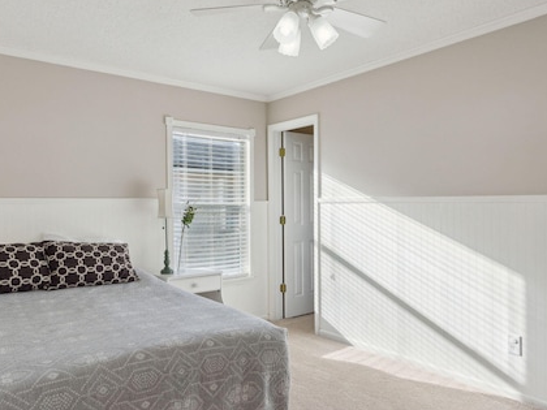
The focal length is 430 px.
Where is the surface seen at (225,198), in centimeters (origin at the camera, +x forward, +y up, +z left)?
(462, 7, 51)

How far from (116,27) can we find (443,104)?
245 centimetres

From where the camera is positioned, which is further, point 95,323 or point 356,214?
point 356,214

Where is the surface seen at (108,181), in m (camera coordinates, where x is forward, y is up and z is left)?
(3.84, 0.21, 1.48)

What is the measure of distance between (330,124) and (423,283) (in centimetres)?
170

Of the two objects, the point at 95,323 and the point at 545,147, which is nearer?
the point at 95,323

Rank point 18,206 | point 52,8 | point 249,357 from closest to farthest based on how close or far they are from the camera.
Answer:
point 249,357, point 52,8, point 18,206

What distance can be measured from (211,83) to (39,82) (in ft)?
5.15

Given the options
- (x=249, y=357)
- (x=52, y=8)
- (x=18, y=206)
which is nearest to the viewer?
(x=249, y=357)

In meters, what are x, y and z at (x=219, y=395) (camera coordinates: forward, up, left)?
(1.90, -0.82, 0.24)

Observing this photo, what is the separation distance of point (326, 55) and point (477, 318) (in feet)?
7.57

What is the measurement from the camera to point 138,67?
380 centimetres

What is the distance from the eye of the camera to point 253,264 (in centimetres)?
478

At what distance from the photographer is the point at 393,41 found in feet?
10.7

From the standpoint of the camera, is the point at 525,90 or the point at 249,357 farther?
the point at 525,90

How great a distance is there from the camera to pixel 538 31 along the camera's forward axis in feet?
9.09

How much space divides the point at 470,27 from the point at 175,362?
2.88 meters

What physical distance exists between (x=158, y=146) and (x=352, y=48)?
199cm

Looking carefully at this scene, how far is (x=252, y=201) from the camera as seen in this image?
4.74 m

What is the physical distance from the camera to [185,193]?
4.35 metres

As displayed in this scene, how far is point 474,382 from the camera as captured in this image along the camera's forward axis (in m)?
3.13

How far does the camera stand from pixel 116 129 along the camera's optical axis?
12.7 feet

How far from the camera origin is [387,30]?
10.0 ft
